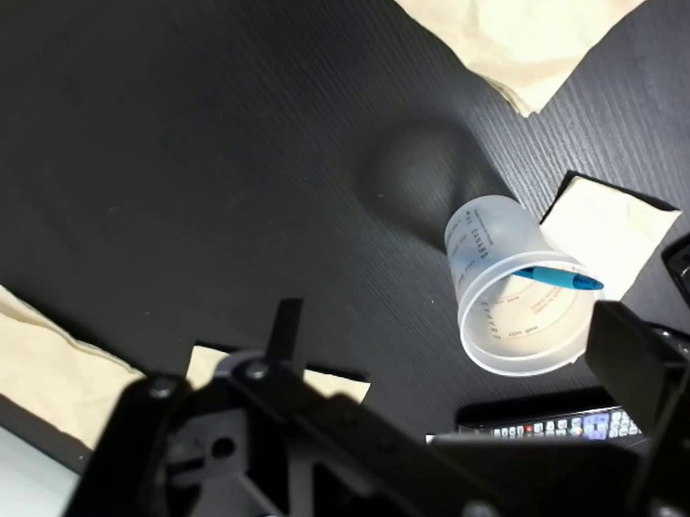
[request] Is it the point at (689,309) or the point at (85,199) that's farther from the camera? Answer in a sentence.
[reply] From the camera's viewpoint, the farther of the point at (689,309) and the point at (85,199) is the point at (689,309).
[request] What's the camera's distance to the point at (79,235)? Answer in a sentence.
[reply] The z-distance from the camera to the point at (79,235) is 0.409 meters.
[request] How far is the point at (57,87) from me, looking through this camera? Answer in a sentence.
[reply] Judging by eye, the point at (57,87) is 0.347 meters from the camera.
